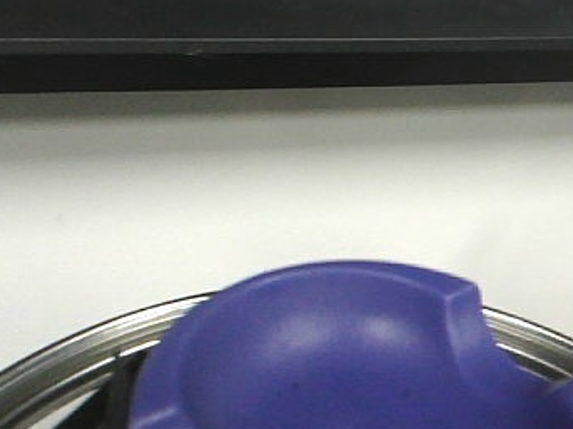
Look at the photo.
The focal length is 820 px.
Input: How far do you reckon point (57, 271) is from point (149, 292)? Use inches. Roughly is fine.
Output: My estimate is 2 inches.
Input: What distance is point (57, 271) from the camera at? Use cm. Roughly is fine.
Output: Estimated at 43 centimetres.
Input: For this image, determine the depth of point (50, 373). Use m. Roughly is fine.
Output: That's 0.22 metres.
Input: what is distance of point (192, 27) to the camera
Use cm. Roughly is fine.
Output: I'd estimate 36 centimetres.
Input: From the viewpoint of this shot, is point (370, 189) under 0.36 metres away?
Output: no
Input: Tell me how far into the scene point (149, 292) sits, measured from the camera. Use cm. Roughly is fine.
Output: 45 centimetres or so.
